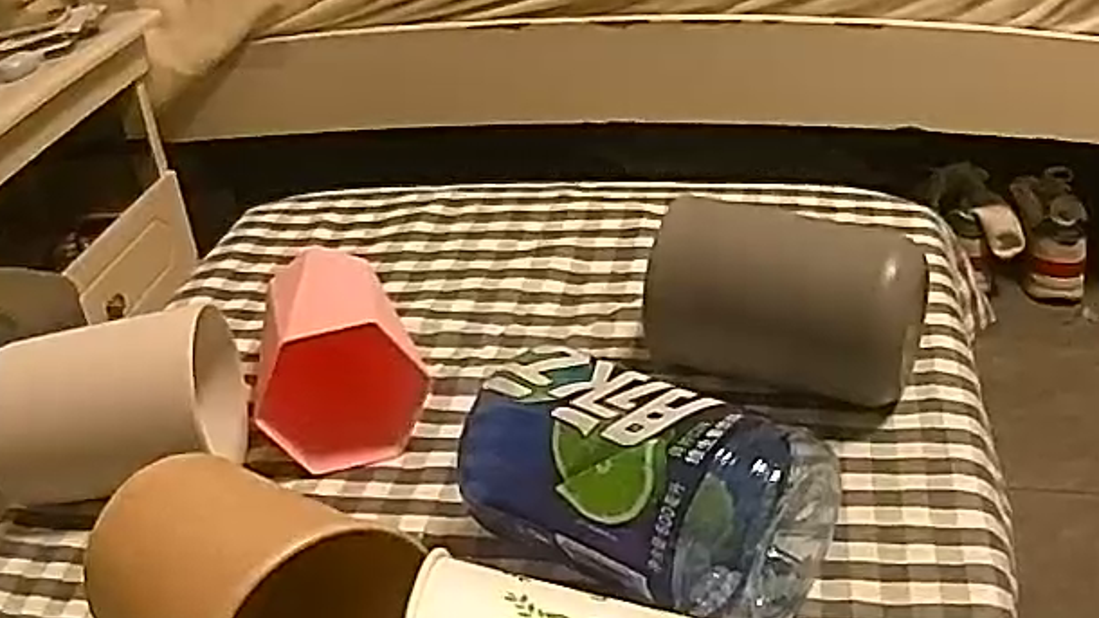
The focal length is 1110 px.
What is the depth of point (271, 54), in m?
1.331
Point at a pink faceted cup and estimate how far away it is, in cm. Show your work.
Location: (339, 363)
Edge pixels: (261, 353), (427, 376)
Size in the image = sqrt((427 - 261)**2 + (376 - 353)**2) = 168 px
Real size ~ 6.4 cm
Depth = focal length * real size / size in the image = 1110 * 6.4 / 168 = 42.3 cm
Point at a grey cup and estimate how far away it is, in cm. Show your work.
Location: (786, 299)
Edge pixels: (647, 272), (921, 327)
Size in the image = sqrt((921 - 647)**2 + (327 - 272)**2) = 279 px
Real size ~ 10.6 cm
Depth = focal length * real size / size in the image = 1110 * 10.6 / 279 = 42.2 cm
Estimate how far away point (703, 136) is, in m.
1.356
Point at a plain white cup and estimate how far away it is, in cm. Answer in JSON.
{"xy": [110, 408], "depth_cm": 38.7}
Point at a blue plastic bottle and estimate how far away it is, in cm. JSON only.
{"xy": [651, 489], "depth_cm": 32.0}
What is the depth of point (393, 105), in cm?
135.0
